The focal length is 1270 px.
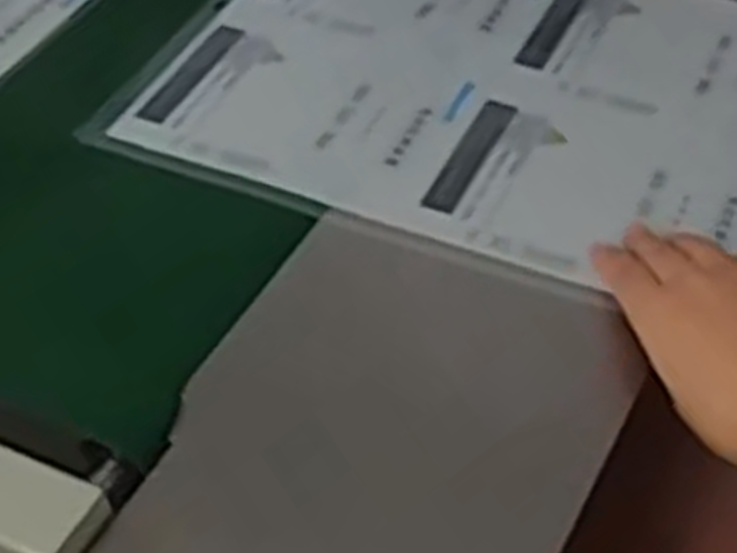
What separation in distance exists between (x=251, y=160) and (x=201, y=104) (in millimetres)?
71

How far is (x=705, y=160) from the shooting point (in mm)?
705

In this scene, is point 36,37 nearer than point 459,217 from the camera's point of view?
No

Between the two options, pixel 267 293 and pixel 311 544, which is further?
pixel 267 293

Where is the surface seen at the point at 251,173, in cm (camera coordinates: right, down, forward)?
(-6.4, -5.6, 69.6)

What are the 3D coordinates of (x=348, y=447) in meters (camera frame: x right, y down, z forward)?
(-0.009, 0.076, 0.569)

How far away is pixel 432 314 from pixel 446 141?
0.435ft

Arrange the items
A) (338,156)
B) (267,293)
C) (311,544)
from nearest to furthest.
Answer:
(311,544) < (267,293) < (338,156)

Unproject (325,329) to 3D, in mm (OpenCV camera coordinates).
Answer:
(-20, 25, 614)

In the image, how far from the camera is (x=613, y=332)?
61.9 centimetres

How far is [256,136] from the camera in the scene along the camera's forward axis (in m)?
0.73

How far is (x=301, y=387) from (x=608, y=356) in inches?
5.87

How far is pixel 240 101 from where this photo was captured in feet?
2.48

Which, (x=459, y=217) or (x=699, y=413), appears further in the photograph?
(x=459, y=217)

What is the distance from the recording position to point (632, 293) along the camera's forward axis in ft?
1.95

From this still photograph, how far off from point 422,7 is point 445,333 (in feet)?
0.92

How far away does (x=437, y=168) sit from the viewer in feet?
2.31

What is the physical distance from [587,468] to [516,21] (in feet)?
1.11

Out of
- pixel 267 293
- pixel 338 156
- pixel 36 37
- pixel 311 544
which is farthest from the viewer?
pixel 36 37

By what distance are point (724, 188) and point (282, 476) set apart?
30.0 centimetres

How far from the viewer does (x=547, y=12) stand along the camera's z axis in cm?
80.8

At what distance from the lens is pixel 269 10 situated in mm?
818

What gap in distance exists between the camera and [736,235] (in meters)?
0.66
